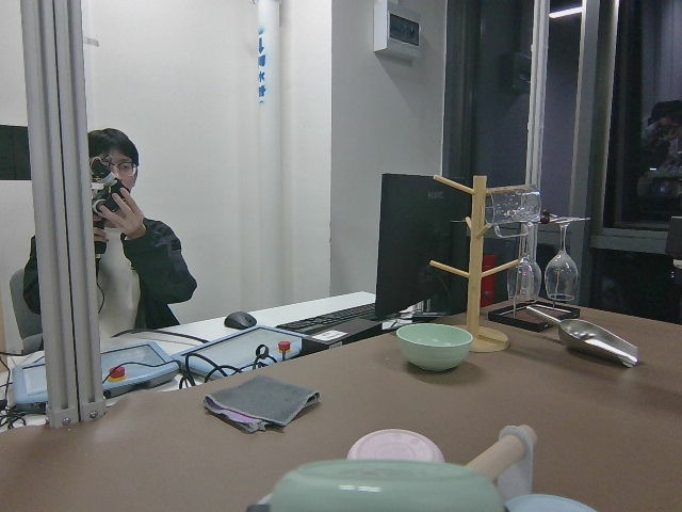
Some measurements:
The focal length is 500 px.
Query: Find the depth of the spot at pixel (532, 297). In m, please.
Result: 1.25 m.
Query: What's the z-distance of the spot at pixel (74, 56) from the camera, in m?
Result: 0.60 m.
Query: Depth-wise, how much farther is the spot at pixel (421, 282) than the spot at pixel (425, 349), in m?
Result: 0.42 m.
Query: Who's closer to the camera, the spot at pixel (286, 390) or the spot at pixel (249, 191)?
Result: The spot at pixel (286, 390).
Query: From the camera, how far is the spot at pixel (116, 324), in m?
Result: 1.36 m.
